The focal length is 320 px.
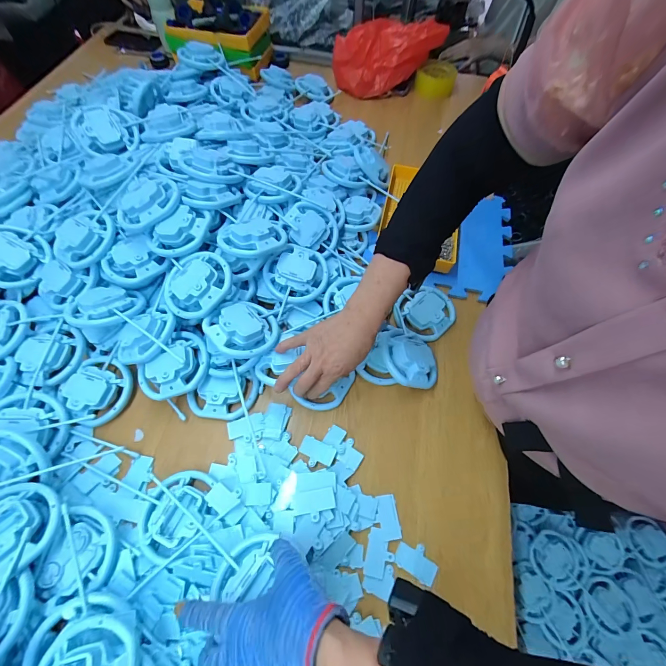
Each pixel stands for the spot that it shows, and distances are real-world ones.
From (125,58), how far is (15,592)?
1406 millimetres

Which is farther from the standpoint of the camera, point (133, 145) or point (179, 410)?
point (133, 145)

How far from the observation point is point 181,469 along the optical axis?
46.6cm

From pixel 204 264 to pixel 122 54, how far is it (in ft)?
3.620

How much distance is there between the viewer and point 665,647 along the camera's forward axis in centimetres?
69.5

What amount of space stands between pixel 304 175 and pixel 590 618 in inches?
44.74

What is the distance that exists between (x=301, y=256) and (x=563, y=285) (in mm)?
378

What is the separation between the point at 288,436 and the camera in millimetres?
475

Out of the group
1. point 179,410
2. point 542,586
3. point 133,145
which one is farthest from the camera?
point 542,586

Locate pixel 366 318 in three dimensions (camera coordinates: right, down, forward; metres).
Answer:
(0.043, -0.019, 0.407)

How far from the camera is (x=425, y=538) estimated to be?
422 millimetres

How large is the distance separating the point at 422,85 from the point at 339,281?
860 mm

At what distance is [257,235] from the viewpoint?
490 mm

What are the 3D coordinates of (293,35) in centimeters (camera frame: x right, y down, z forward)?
(-12.9, -97.5, 105.7)

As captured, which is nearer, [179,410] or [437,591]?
[437,591]

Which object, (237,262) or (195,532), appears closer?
(195,532)

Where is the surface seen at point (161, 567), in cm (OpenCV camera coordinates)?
(-20.2, 27.9, 39.0)

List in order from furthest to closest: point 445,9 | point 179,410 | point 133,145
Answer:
point 445,9 → point 133,145 → point 179,410

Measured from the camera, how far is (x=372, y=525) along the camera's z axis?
426 mm

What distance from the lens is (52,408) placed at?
468mm

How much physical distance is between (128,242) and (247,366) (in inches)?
11.21

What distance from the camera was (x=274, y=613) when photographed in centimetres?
28.5

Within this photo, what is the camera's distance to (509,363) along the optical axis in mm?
311
